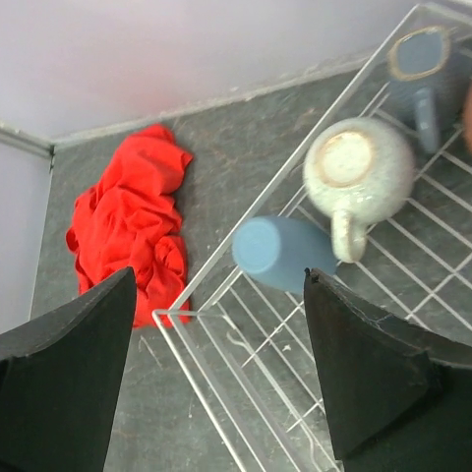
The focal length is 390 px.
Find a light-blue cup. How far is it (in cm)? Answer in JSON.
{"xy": [274, 248], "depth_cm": 33.0}
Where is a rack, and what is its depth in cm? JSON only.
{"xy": [449, 265], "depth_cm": 38.3}
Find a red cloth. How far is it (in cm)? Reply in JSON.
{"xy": [126, 218], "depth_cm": 62.2}
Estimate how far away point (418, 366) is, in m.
0.064
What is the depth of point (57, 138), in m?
0.865
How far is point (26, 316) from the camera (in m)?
0.826
